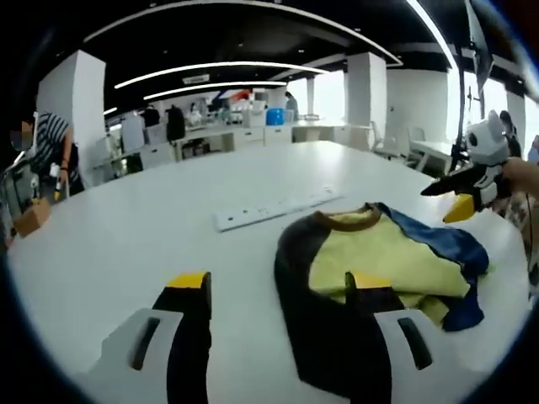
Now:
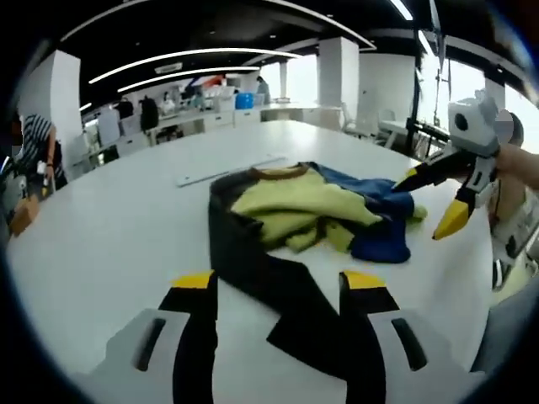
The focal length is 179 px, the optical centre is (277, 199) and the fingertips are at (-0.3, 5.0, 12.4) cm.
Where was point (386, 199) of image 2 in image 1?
[468, 259]
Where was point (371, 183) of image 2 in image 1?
[448, 235]
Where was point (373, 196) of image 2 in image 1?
[459, 258]
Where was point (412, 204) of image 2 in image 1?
[487, 260]
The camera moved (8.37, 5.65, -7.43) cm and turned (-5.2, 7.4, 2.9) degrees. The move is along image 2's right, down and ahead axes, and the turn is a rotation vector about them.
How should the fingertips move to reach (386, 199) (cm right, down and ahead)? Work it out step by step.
In image 1: (468, 259)
Lens distortion: too large to triangulate
Estimated depth ≈ 22.9 cm
Right of the camera ≈ 16.2 cm
Down from the camera ≈ 0.1 cm
Offset = (right, down, depth) − fingertips = (16.2, 0.1, 22.9) − (-0.3, 5.0, 12.4) = (16.5, -4.9, 10.5) cm
Is that point where the fingertips would close? no
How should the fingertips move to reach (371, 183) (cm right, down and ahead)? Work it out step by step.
In image 1: (448, 235)
Lens distortion: too large to triangulate
Estimated depth ≈ 29.1 cm
Right of the camera ≈ 17.1 cm
Down from the camera ≈ -3.0 cm
Offset = (right, down, depth) − fingertips = (17.1, -3.0, 29.1) − (-0.3, 5.0, 12.4) = (17.4, -8.0, 16.7) cm
Is that point where the fingertips would close? no
